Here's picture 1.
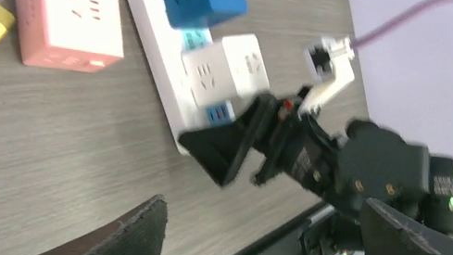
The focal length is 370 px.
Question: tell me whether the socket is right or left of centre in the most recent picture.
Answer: Left

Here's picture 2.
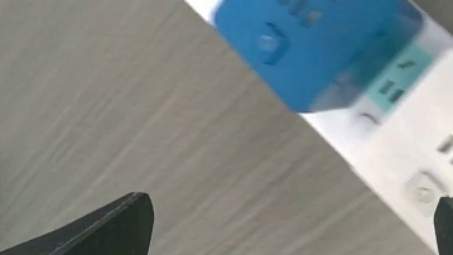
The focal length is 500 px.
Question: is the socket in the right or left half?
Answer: Right

